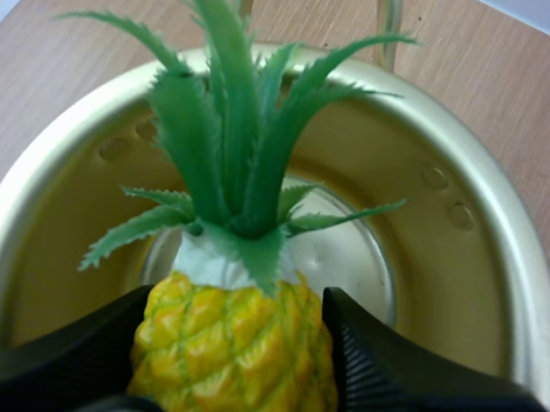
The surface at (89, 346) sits 79 mm from the camera.
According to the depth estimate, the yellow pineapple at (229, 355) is 73 mm from the camera.
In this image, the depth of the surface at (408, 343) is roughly 75 mm.
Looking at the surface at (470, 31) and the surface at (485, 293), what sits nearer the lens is the surface at (485, 293).
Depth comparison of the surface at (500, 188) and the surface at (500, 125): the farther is the surface at (500, 125).
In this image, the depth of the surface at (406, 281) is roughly 148 mm.
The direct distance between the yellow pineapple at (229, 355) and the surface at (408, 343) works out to 40 mm.
